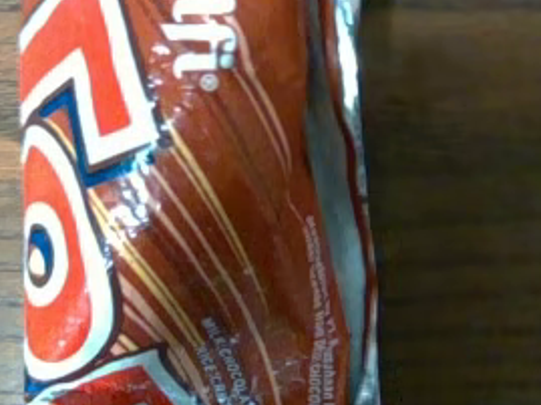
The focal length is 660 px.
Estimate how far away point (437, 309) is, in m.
0.090
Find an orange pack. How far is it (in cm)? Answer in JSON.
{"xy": [202, 268], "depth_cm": 7.6}
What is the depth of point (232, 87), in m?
0.074
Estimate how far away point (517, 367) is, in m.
0.089
